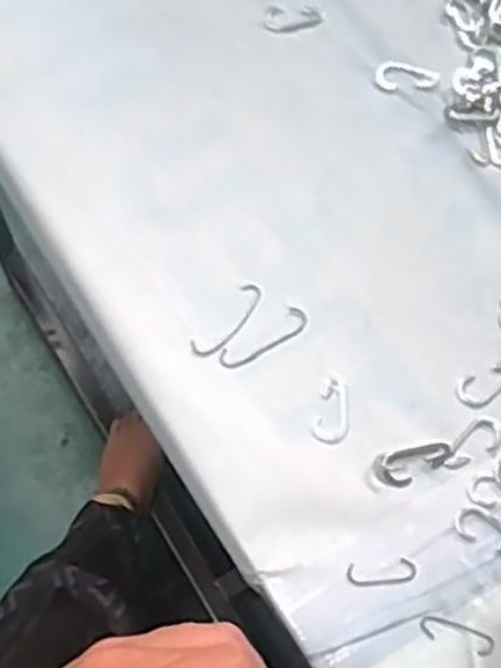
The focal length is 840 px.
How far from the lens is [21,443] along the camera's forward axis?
1253 mm

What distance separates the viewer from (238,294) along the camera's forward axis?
47.3 centimetres

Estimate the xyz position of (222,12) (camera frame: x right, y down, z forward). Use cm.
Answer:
(-1.7, -19.8, 56.5)

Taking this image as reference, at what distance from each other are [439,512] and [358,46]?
0.977 feet

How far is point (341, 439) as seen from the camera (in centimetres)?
43.8

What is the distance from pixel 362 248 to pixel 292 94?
114mm

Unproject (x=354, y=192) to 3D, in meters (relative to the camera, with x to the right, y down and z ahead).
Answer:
(0.061, -0.080, 0.508)

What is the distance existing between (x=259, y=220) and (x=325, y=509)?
176 millimetres

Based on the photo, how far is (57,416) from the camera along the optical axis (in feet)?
4.157

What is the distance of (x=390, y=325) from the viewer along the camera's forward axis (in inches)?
18.43

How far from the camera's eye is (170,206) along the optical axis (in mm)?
502

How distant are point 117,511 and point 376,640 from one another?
25.59 inches

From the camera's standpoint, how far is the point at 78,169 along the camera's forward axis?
0.507m

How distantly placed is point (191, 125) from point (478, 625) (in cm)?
33.1

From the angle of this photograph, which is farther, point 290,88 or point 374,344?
point 290,88

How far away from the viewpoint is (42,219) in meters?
0.489

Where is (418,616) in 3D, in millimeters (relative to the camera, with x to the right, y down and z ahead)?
(82, 138, 397)

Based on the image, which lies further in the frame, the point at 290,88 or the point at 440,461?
the point at 290,88

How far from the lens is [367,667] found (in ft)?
1.271

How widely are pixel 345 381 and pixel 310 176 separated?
13.3cm

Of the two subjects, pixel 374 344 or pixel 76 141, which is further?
pixel 76 141
